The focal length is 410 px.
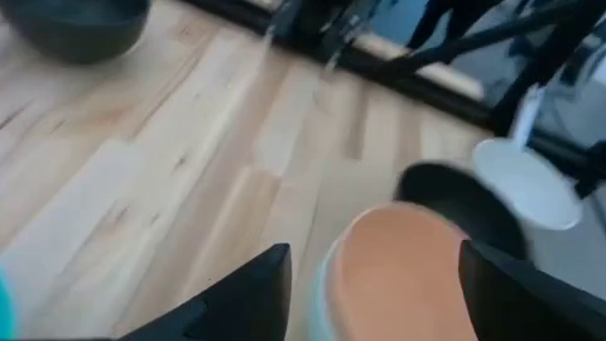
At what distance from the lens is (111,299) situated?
0.31 metres

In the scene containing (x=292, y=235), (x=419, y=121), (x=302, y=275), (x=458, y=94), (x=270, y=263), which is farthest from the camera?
(x=458, y=94)

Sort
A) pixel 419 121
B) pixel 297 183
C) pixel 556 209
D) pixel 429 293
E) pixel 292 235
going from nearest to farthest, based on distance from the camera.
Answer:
pixel 429 293
pixel 292 235
pixel 297 183
pixel 556 209
pixel 419 121

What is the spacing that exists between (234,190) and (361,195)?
0.496ft

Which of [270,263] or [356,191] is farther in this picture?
[356,191]

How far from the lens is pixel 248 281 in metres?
0.08

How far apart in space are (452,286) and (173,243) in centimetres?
23.9

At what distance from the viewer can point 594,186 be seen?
0.71 m

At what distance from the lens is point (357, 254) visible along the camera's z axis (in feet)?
0.99

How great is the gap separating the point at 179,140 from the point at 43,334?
22.6 cm

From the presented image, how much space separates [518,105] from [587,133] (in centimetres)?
256.4

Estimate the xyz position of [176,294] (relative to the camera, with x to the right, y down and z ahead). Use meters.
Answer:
(-0.101, 0.100, 0.331)

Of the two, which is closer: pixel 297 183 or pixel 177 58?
pixel 297 183

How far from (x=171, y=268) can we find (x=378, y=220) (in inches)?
6.96

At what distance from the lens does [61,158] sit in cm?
39.1

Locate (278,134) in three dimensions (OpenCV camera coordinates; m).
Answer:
(-0.029, -0.044, 0.513)

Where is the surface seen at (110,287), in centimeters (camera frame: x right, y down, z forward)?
(-14.7, 9.0, 32.0)

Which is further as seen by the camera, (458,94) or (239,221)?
(458,94)

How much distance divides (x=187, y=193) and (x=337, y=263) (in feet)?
0.66

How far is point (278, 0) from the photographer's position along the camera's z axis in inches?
29.64

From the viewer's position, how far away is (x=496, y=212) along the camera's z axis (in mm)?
434

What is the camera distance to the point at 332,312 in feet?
0.82

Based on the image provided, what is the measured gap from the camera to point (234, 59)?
0.60 metres
